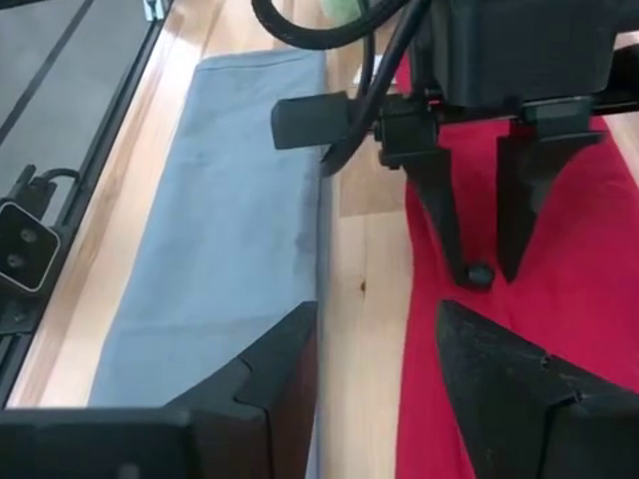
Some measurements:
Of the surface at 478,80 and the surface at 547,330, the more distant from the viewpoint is the surface at 547,330.
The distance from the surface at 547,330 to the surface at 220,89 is 287 millimeters.
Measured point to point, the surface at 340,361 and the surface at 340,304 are 31 millimeters apart.
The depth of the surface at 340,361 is 211 millimeters.
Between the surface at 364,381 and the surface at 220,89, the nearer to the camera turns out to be the surface at 364,381.
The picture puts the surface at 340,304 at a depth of 229 millimeters.
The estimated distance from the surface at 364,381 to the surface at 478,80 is 139 millimeters.
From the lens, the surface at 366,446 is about 186 millimeters away.
